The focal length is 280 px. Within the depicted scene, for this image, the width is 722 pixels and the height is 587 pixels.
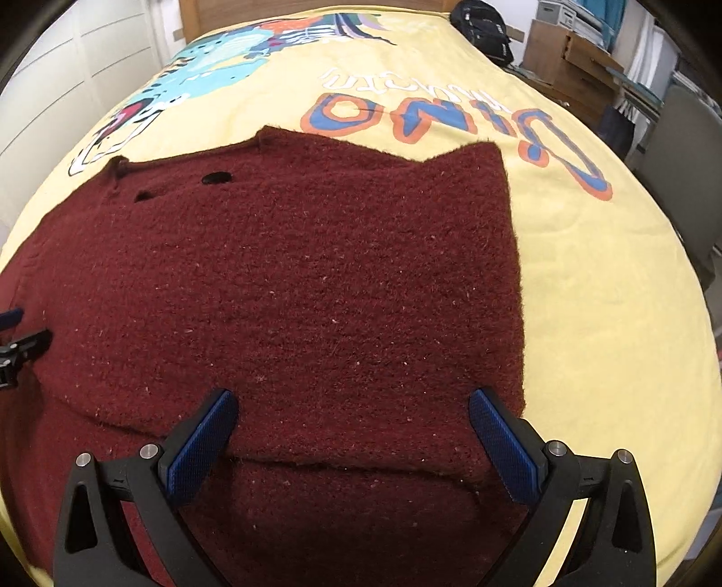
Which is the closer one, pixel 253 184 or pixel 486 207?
pixel 486 207

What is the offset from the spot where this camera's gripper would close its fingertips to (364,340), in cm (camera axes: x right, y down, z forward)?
(0.2, -2.4, -2.0)

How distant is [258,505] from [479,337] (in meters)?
0.111

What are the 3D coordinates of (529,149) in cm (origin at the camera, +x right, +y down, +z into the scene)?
(16.3, -14.9, 19.1)

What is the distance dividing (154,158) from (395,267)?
0.279 m

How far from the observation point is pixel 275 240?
0.130 metres

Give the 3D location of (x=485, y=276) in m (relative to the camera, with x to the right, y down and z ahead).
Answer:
(0.057, -0.014, 0.113)

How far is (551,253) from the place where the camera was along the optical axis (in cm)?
14.3

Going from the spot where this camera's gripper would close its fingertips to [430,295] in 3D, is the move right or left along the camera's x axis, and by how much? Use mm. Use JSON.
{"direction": "right", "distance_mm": 30}

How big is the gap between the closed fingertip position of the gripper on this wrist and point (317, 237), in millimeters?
73

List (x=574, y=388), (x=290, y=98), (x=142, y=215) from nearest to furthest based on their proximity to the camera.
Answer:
(x=574, y=388)
(x=142, y=215)
(x=290, y=98)

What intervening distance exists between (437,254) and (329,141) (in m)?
0.115

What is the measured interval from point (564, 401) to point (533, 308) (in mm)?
52

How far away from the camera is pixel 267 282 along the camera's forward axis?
0.120 metres

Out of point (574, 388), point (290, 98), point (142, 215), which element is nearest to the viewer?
point (574, 388)

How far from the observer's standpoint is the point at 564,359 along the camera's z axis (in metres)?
0.113

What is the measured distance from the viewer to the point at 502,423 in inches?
3.08

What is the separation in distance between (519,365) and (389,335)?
0.191ft

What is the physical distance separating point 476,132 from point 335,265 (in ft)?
0.685

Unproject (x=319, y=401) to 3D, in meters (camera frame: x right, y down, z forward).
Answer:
(-0.014, 0.035, 0.102)

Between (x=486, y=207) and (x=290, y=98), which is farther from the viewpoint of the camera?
(x=290, y=98)

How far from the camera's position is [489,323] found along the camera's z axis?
0.107 m

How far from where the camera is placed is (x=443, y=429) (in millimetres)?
96

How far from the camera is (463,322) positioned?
0.109 meters

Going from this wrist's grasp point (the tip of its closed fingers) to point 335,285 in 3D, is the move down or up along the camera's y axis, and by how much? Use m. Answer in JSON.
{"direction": "up", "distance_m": 0.047}

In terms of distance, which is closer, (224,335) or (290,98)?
(224,335)

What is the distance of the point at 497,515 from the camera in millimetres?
79
